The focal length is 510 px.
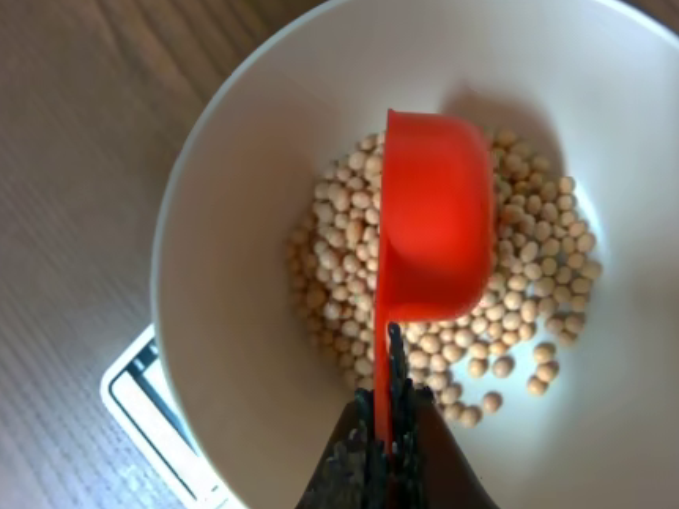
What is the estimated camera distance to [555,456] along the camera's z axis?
0.16 meters

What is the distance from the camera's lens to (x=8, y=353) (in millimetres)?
264

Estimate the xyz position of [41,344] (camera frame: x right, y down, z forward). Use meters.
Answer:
(-0.146, 0.044, 0.261)

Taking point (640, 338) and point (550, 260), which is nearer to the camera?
point (640, 338)

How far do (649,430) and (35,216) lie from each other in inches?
11.10

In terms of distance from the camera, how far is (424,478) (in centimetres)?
6.2

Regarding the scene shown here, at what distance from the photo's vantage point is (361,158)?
0.19 meters

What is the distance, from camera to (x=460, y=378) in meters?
0.19

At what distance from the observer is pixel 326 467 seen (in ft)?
0.24

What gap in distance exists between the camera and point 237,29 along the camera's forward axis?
0.838 feet

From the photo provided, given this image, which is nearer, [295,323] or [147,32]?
[295,323]

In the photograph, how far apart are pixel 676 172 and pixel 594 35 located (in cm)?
4.6

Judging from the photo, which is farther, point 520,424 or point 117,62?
point 117,62

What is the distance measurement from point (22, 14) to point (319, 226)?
0.687 feet

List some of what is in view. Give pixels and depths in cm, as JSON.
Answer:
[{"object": "red scoop", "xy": [437, 211], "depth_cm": 11.5}, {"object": "beans", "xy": [538, 290], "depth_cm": 18.2}, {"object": "bowl", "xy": [664, 163], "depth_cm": 14.4}]

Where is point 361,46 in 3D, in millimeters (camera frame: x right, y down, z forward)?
(7, -63, 154)

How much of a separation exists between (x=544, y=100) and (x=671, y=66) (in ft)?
0.14

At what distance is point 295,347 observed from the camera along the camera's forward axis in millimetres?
188
